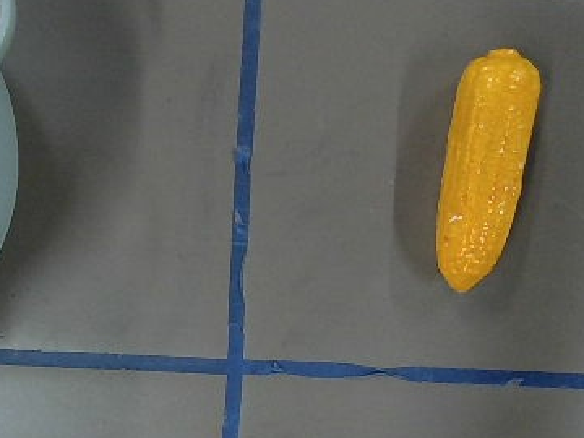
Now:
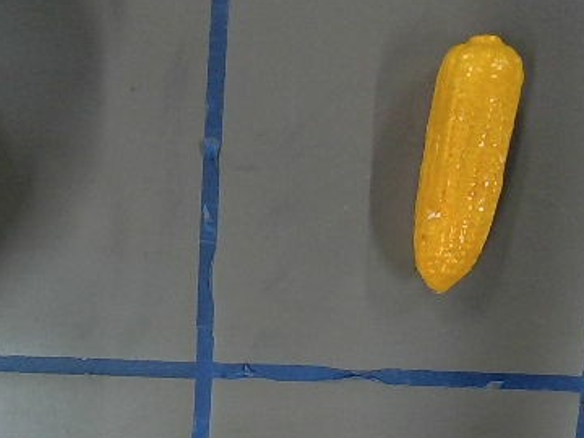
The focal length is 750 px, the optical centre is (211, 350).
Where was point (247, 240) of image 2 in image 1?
[276, 243]
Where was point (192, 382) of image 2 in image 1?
[223, 377]
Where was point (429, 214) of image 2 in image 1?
[451, 217]
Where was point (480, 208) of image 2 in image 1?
[500, 211]
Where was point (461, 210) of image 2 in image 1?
[482, 212]
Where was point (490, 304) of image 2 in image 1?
[510, 304]
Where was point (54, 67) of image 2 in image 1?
[96, 79]
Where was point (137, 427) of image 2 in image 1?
[169, 421]
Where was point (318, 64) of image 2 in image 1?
[345, 76]
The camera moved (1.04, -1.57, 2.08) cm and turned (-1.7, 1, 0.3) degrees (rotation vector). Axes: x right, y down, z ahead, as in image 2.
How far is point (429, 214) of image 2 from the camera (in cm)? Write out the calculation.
Same point in image 1: (451, 217)
Lens distortion: small
Without the rotation = (451, 217) rotated by (1.7, -1, -0.3) degrees = (437, 193)
Disparity in y = 193 - 214 = -21 px
Pixels from centre = 193 - 350 = -157 px
Depth = (focal length * move down - pixels from centre * move ahead) / disparity = (750 * (-1.57) - (-157) * 2.08) / (-21) = (-1177.5 - (-326.56)) / (-21) = -850.94 / (-21) = 40.5 cm
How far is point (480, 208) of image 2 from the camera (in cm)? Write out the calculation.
Same point in image 1: (500, 211)
Lens distortion: small
Without the rotation = (500, 211) rotated by (1.7, -1, -0.3) degrees = (486, 187)
Disparity in y = 187 - 208 = -21 px
Pixels from centre = 187 - 350 = -163 px
Depth = (focal length * move down - pixels from centre * move ahead) / disparity = (750 * (-1.57) - (-163) * 2.08) / (-21) = (-1177.5 - (-339.04)) / (-21) = -838.46 / (-21) = 39.9 cm
